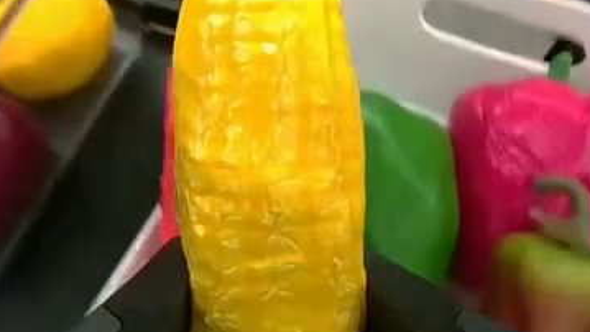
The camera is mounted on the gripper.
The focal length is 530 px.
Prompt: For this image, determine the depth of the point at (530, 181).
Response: Around 0.176 meters.

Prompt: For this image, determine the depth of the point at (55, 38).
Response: Around 0.233 meters.

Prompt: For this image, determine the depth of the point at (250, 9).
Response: Around 0.075 meters.

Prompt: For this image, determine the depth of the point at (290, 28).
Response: Around 0.075 meters.

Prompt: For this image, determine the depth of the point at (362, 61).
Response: Around 0.236 meters.

